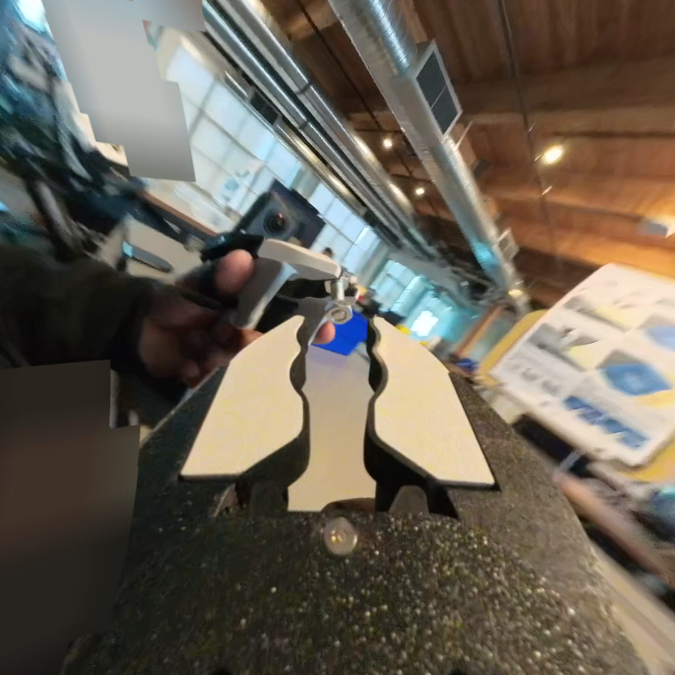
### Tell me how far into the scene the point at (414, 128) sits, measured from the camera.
2.87 m

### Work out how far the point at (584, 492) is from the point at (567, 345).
1.53 m

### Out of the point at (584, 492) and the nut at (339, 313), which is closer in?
The nut at (339, 313)

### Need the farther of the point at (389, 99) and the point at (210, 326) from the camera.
The point at (389, 99)

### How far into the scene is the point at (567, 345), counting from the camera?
0.62 m

